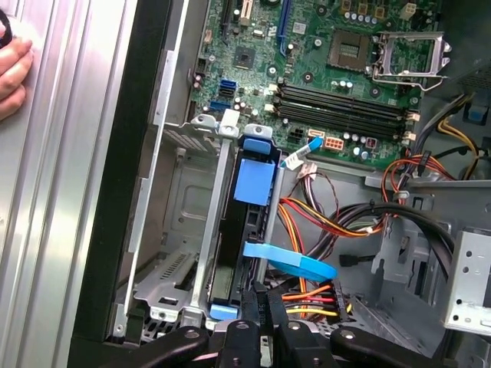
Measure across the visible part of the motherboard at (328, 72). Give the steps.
True span ~ 23.4 cm
Edge pixels: (200, 52), (417, 86)
Span in pixels = sqrt((417 - 200)**2 + (86 - 52)**2) = 220 px
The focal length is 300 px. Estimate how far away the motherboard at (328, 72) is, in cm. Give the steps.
Distance = focal length * true span / span in pixels = 300 * 23.4 / 220 = 31.9 cm
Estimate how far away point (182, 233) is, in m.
0.34
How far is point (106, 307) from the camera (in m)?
0.17
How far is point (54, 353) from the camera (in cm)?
34.7
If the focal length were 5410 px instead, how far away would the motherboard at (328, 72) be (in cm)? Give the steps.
Distance = focal length * true span / span in pixels = 5410 * 23.4 / 220 = 575.4 cm
